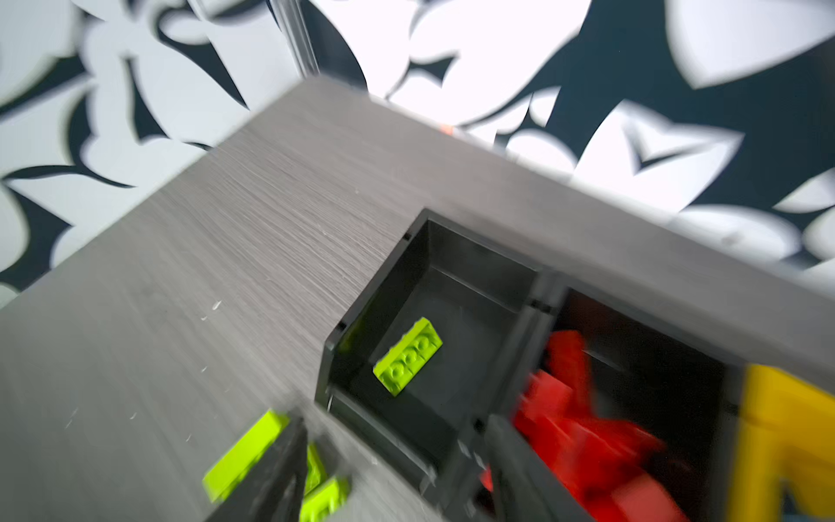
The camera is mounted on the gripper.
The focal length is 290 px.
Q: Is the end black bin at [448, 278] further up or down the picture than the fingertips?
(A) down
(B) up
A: B
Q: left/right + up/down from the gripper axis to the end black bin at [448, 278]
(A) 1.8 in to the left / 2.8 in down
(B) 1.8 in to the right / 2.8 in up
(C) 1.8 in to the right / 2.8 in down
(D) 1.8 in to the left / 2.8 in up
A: C
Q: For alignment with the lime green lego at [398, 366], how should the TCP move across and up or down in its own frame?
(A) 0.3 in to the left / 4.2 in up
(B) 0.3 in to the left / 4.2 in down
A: B
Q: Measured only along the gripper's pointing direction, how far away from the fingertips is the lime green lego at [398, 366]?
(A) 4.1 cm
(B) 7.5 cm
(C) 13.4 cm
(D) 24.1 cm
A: C
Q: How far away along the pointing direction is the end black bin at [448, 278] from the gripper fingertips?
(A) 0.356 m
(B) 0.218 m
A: B
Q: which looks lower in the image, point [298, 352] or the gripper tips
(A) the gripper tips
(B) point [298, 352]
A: A
